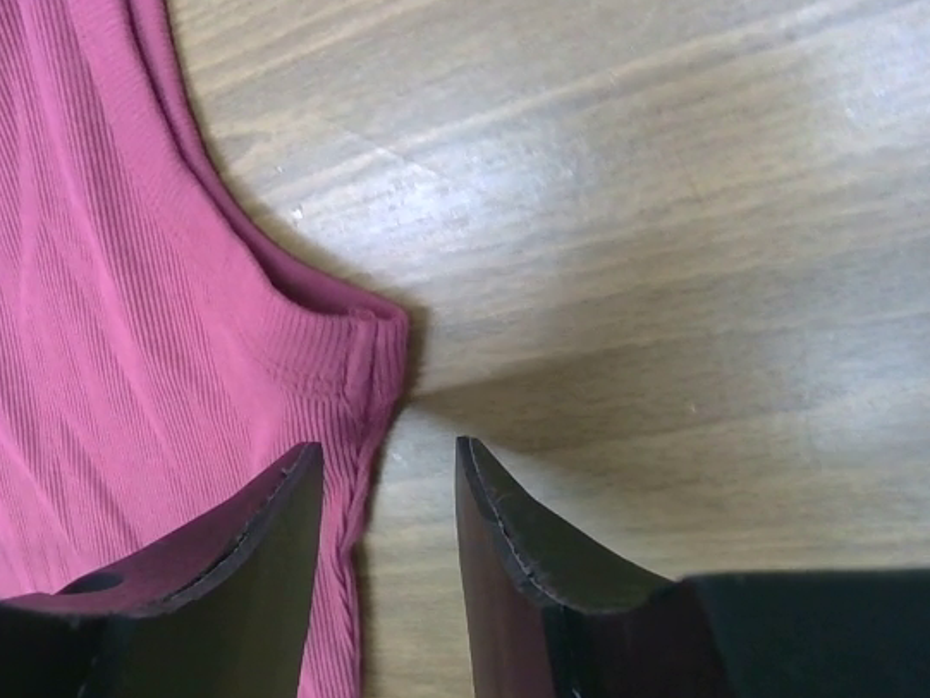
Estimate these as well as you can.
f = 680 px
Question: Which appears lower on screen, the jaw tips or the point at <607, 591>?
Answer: In the photo, the point at <607, 591> appears lower than the jaw tips.

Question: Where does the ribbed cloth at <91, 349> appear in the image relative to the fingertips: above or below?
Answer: In the image, the ribbed cloth at <91, 349> is above the fingertips.

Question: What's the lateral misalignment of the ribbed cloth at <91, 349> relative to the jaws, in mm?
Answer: About 89 millimetres left.

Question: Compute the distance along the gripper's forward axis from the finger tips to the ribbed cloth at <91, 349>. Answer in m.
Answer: Around 0.052 metres forward.

